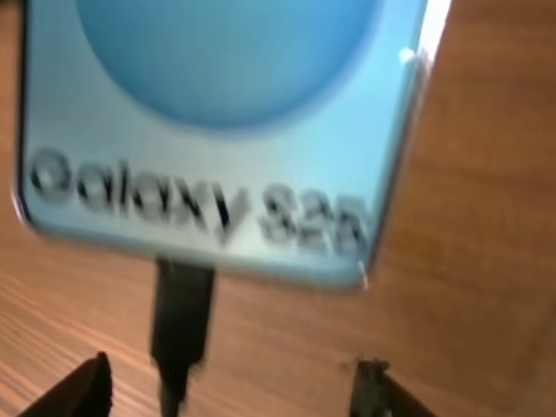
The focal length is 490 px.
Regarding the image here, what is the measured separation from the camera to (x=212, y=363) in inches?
14.38

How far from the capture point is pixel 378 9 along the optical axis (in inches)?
3.19

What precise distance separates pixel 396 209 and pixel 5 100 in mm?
409

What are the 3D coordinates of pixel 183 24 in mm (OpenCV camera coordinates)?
(-16, -32, 82)

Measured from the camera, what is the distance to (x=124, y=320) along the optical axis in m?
0.398

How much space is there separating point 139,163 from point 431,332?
0.273 meters

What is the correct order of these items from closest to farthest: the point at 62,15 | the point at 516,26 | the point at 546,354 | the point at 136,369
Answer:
the point at 62,15, the point at 546,354, the point at 516,26, the point at 136,369

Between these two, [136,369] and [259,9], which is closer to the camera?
[259,9]

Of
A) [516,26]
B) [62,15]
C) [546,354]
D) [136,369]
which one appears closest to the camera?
[62,15]

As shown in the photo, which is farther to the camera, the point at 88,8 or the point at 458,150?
the point at 458,150

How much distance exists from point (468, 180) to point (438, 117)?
4.6 centimetres

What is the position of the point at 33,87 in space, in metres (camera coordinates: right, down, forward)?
(-0.044, -0.022, 0.084)

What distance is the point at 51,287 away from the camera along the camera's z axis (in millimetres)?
430

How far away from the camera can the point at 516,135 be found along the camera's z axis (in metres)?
0.312

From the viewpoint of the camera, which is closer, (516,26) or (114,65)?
(114,65)

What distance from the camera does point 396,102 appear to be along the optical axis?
8.4 cm

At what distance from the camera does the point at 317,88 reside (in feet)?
0.274

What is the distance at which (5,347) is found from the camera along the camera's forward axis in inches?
17.46

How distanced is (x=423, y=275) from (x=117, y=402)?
0.265 m

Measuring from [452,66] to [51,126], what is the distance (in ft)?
0.983

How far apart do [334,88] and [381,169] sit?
0.64 inches

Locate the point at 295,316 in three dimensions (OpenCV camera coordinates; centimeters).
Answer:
(1.1, 7.6, 34.7)

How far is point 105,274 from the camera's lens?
16.12 inches
